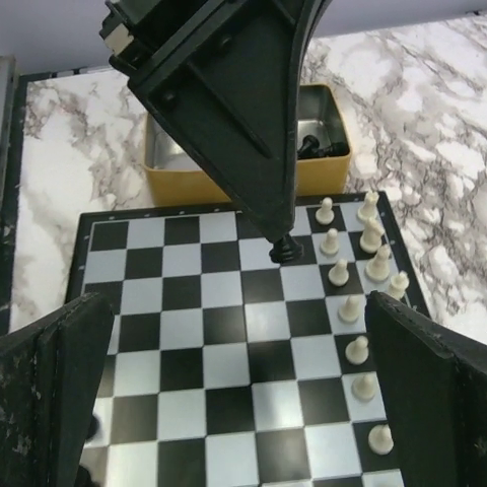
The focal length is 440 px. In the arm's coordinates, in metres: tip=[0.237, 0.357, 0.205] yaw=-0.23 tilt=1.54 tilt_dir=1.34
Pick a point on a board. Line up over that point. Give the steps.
Board: at (229, 410)
Going straight down, the gripper lands at: (241, 440)
Offset right in the picture: about -0.008 m
Offset up in the picture: about 0.019 m
Picture right, in the arm's axes = (cos(yaw), sin(yaw)) = (cos(-0.23), sin(-0.23)) = (0.974, -0.228)
Picture up, in the arm's axes = (-sin(yaw), cos(yaw)) = (0.228, 0.974)
Move = offset right * picture right + offset up * picture up = -0.008 * (0.974, -0.228) + 0.019 * (0.228, 0.974) = (-0.003, 0.020) m
New position = tip + move = (0.237, 0.357) + (-0.003, 0.020) = (0.234, 0.377) m
Distance to move = sqrt((-0.003)^2 + 0.020^2) = 0.02022 m
Lined up before the move (within 0.02 m)? 0.02022 >= 0.02, so no
